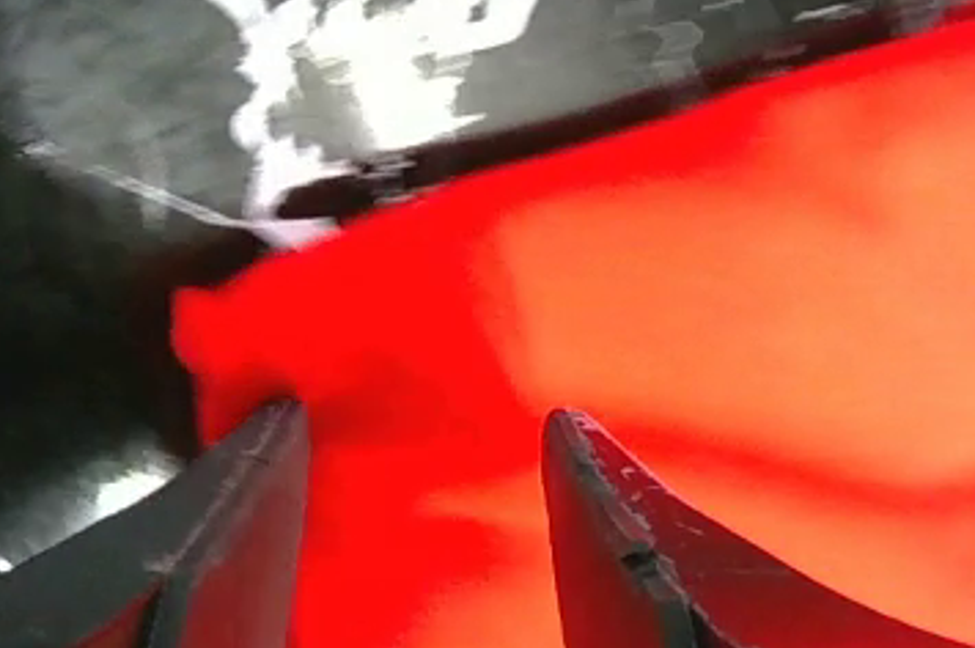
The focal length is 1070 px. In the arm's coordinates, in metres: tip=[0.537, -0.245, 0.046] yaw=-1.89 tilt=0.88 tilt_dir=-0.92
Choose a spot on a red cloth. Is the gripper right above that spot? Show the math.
Red cloth: at (839, 314)
Spot straight below the gripper: (386, 419)
Offset right in the picture ≈ 0.095 m
Offset up in the picture ≈ 0.007 m
Picture right, in the arm's axes = (cos(yaw), sin(yaw)) = (cos(-1.89), sin(-1.89)) = (-0.314, -0.949)
Picture up, in the arm's axes = (-sin(yaw), cos(yaw)) = (0.949, -0.314)
Move = offset right × picture right + offset up × picture up = 0.095 × (-0.314, -0.949) + 0.007 × (0.949, -0.314) = (-0.023, -0.092) m
Goal = tip + move = (0.537, -0.245) + (-0.023, -0.092) = (0.514, -0.337) m
Length of the move = √((-0.023)² + (-0.092)²) = 0.095 m
Lined up (within 0.02 m)? 0.095 ≥ 0.02, so no
